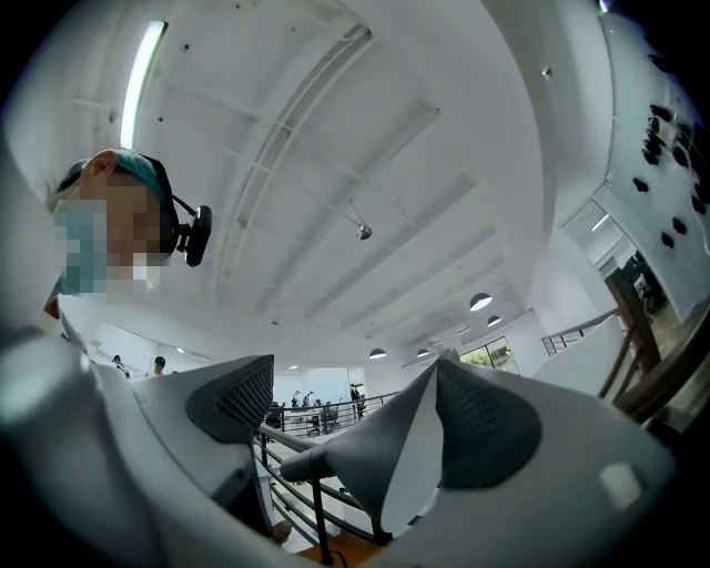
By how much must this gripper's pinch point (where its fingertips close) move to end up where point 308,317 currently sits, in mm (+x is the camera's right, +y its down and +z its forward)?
(-1410, 1244, 5423)

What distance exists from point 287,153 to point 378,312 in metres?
4.90

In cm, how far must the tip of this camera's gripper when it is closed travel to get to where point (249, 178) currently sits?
276.2

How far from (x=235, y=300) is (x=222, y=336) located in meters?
1.11

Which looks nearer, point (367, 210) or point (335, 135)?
point (335, 135)

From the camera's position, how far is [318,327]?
236.09 inches

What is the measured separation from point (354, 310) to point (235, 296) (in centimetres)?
364.4

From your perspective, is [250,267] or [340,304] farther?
[340,304]

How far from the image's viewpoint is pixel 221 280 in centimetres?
328.9

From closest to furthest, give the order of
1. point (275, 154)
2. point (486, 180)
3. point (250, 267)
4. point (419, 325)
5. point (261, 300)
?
point (275, 154) < point (486, 180) < point (250, 267) < point (261, 300) < point (419, 325)

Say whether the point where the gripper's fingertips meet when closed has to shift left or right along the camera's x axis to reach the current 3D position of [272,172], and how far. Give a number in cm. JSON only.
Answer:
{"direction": "left", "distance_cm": 107.4}

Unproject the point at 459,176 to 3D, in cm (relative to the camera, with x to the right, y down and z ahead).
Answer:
(203.4, -191.7, 252.0)

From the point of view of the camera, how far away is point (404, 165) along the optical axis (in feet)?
7.67

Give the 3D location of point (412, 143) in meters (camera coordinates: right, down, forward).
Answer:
(0.933, -2.067, 2.056)

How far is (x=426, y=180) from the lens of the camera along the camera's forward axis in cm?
256.3

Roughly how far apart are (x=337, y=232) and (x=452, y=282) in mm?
3833

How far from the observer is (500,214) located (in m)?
3.02

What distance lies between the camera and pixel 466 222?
3.29 metres

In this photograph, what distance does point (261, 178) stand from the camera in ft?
6.78

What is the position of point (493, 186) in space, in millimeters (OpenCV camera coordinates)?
(2918, -1903, 2566)

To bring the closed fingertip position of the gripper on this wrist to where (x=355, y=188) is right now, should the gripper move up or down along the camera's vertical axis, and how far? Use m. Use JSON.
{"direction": "up", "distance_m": 1.536}

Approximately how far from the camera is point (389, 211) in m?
2.99

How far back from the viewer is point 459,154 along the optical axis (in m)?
2.19

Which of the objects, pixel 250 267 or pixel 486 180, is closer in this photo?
pixel 486 180

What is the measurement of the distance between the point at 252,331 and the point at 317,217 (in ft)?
12.81

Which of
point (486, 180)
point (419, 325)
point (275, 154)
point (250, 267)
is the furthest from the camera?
point (419, 325)

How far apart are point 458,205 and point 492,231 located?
157.3cm
